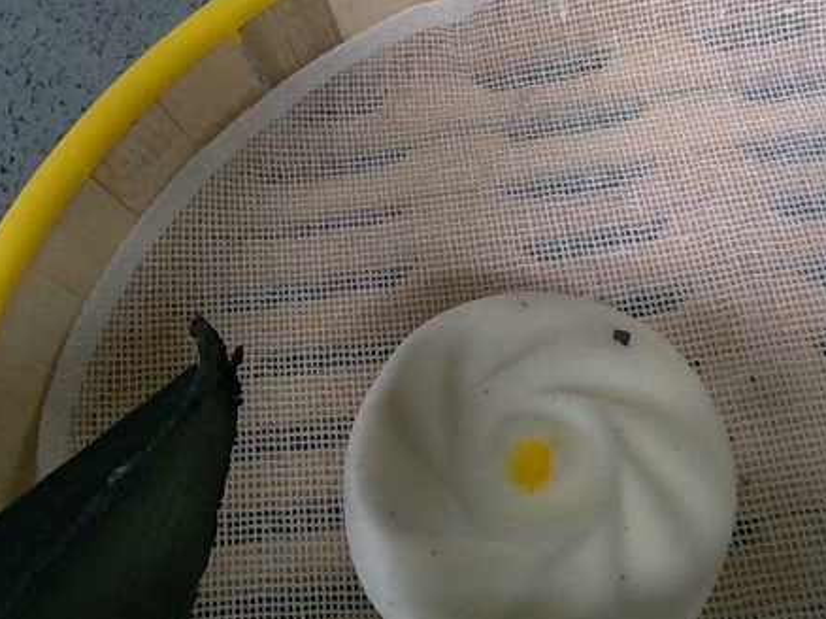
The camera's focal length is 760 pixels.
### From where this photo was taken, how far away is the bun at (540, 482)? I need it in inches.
about 3.7 in

